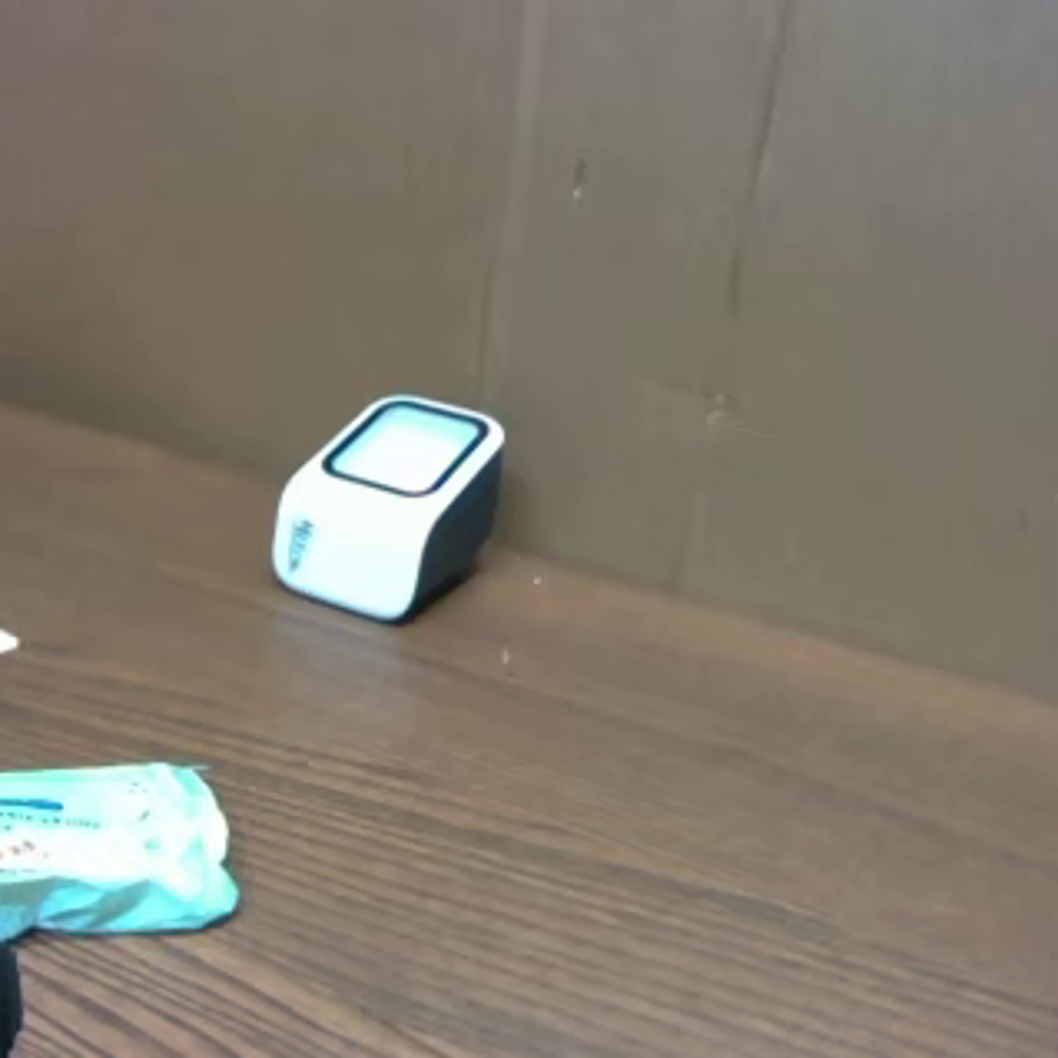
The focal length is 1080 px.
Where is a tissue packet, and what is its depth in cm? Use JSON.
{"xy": [77, 850], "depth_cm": 34.5}
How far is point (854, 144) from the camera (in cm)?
54.7
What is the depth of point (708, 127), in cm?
57.3
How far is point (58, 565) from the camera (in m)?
0.589
